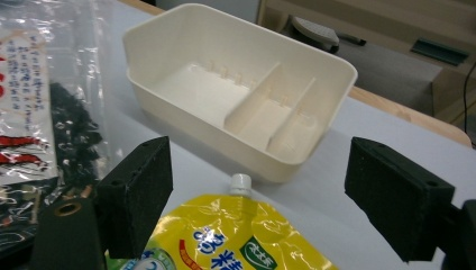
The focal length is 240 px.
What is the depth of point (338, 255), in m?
0.219
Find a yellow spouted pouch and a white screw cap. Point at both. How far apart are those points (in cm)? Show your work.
Yellow spouted pouch: pixel (225, 232), depth ≈ 20.9 cm
White screw cap: pixel (240, 188), depth ≈ 22.6 cm
Offset across the image ≈ 3.7 cm
Depth offset = 22.6 − 20.9 = 1.7 cm
Total distance = √(offset across the image² + depth offset²) = √(3.7² + 1.7²) = 4.1 cm
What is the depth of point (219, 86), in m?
0.354
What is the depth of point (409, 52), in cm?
115.5
